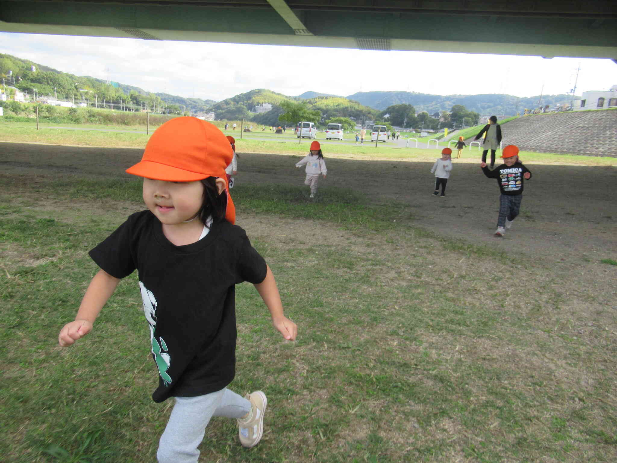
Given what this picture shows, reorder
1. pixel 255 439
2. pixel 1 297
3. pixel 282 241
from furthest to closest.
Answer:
pixel 282 241, pixel 1 297, pixel 255 439

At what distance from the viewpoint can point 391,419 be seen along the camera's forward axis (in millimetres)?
2809

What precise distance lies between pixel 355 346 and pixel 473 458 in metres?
1.33

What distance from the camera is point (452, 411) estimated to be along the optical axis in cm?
291

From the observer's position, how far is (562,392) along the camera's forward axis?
320 cm

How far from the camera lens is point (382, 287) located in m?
5.09

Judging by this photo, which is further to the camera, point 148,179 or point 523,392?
point 523,392

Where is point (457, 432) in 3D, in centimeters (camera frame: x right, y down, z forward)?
(89, 120, 272)

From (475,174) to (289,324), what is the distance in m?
17.5

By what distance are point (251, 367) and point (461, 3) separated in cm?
1395

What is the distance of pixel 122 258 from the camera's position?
6.39 feet

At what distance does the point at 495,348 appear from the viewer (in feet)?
12.5

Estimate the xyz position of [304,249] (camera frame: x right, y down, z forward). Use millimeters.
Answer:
(-54, 252, 6480)

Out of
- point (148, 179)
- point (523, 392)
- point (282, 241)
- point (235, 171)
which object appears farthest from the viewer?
point (235, 171)

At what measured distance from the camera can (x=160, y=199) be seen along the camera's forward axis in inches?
68.1

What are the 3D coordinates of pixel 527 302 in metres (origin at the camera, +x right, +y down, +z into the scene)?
(2.35, 0.76, 4.86)

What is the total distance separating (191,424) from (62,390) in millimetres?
1502

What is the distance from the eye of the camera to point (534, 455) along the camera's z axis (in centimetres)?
256

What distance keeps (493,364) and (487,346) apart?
1.01 feet

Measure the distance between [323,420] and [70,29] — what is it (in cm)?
2166

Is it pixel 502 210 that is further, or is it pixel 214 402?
pixel 502 210

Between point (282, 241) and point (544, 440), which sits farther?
point (282, 241)

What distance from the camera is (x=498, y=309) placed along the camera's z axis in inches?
183
